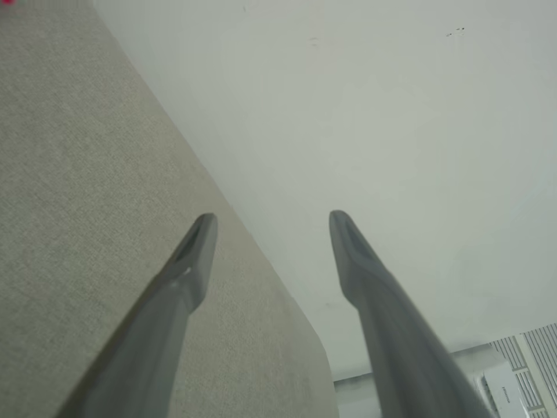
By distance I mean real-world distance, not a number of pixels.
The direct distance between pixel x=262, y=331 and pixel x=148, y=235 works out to 225 mm.
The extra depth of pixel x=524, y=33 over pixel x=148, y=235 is 262 mm.
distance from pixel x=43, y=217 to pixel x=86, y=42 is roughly 219 mm
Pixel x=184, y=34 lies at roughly 517 mm from the camera.
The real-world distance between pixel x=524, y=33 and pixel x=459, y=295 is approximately 803 mm.
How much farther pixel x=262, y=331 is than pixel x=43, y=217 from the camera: 222 mm.
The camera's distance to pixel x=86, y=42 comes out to 291 mm.
